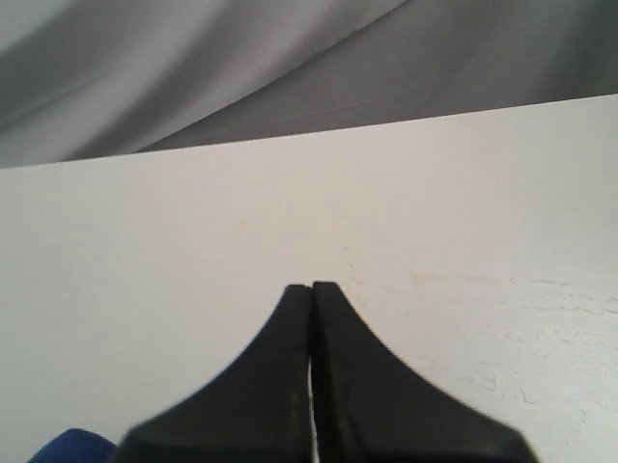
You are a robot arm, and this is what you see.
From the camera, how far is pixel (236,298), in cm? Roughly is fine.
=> 40 centimeters.
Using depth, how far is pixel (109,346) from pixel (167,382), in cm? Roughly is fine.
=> 7 centimeters.
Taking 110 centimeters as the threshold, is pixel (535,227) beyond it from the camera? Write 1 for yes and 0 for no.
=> 0
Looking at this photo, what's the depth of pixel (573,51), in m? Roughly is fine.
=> 1.17 meters.
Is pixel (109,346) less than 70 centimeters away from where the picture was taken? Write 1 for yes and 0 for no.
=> 1
